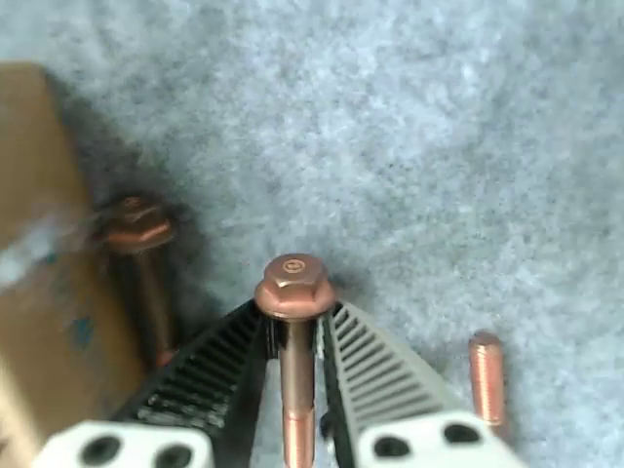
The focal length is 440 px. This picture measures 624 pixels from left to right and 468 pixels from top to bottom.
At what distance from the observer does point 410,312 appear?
5.35 inches

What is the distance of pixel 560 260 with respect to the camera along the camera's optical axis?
127mm

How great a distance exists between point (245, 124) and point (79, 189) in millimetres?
46

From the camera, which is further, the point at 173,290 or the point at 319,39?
the point at 173,290

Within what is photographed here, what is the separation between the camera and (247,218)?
0.404 feet

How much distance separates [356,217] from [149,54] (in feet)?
0.216

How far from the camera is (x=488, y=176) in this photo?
116 mm

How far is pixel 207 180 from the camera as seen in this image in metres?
0.118

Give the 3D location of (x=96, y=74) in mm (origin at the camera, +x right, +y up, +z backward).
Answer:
(-52, 38, -107)

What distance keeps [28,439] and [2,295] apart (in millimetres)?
30

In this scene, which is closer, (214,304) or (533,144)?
(533,144)

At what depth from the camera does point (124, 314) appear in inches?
5.01

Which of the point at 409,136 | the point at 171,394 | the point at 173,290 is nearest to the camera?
the point at 171,394

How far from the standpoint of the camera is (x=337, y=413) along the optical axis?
9.2cm

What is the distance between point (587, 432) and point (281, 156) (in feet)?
0.480

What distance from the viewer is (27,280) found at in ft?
0.297

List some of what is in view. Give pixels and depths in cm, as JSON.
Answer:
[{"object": "copper flanged bolt", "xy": [294, 291], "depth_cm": 11.0}]

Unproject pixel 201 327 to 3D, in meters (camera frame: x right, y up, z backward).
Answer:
(-0.035, -0.030, -0.140)
